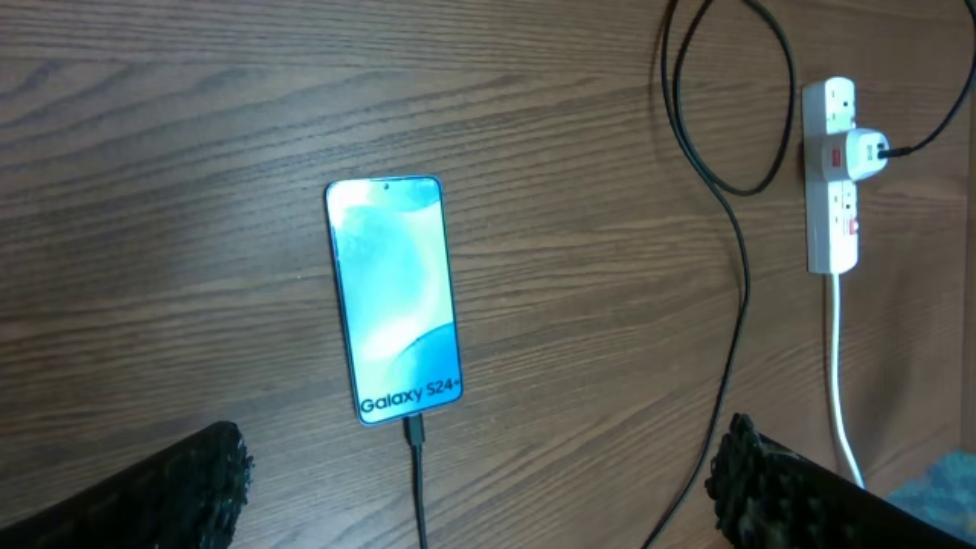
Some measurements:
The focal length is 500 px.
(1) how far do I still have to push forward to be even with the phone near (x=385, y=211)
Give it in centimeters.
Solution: roughly 23.1 cm
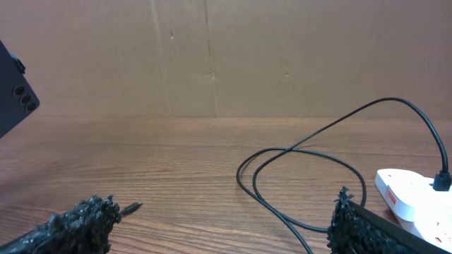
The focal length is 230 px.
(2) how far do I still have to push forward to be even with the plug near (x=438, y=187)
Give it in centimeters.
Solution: roughly 13.6 cm
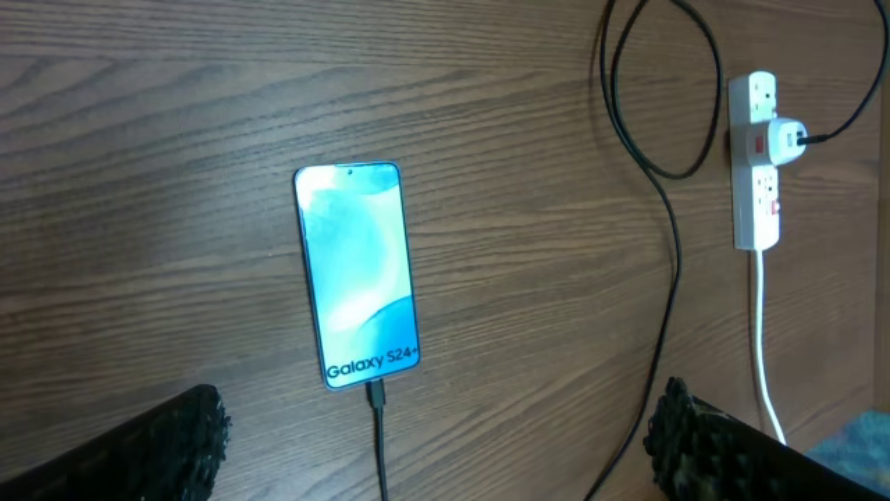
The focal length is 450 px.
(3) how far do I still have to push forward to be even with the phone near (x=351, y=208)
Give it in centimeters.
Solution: roughly 22.8 cm
